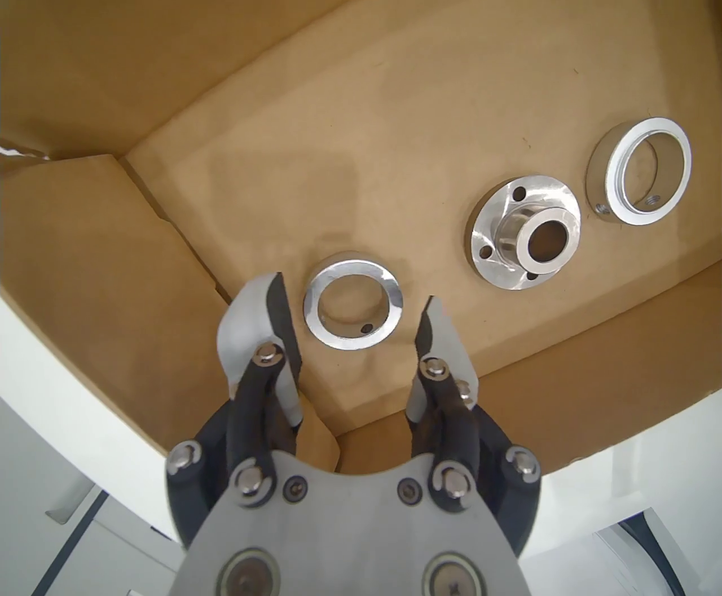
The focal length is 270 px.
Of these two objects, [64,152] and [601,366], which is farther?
[601,366]

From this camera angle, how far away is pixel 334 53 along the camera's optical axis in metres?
0.108

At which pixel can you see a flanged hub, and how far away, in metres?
(523,233), 0.116 metres

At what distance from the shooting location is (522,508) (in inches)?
2.44

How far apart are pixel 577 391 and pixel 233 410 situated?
16.8 centimetres

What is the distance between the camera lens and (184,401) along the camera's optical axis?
10.9 centimetres

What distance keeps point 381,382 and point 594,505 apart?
0.922ft

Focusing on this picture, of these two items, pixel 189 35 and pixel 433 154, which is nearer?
pixel 189 35

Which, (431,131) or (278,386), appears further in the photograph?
(431,131)

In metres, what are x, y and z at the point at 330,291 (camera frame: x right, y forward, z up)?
(-0.011, 0.147, 0.005)

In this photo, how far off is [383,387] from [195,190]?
0.498 feet

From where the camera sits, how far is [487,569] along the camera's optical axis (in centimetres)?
4.7

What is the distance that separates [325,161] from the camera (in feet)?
0.407

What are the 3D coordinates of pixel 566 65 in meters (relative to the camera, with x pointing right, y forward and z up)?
(0.097, 0.109, 0.106)

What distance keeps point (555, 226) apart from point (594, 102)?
6.3 cm

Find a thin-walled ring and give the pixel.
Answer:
(646,171)

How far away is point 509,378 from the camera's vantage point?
163 mm

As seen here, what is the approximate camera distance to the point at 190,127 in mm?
117

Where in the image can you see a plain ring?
(353,308)

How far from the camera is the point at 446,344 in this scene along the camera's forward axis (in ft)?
0.330
